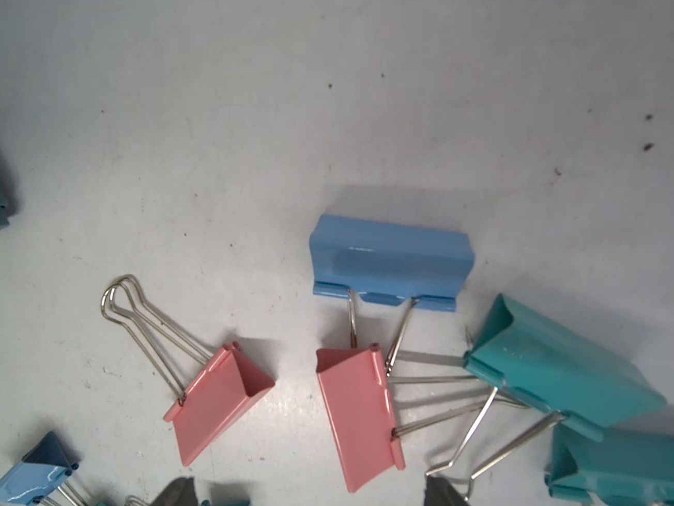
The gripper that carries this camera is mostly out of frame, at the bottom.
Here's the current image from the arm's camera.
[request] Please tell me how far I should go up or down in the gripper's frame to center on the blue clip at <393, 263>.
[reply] Up: 1.8 inches.
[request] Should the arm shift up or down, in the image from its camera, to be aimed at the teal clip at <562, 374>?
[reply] Up.
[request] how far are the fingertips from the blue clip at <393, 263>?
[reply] 2.8 inches.
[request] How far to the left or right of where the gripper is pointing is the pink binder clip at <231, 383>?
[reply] Left: 1.3 inches.
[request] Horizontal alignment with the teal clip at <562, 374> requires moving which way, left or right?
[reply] Right.
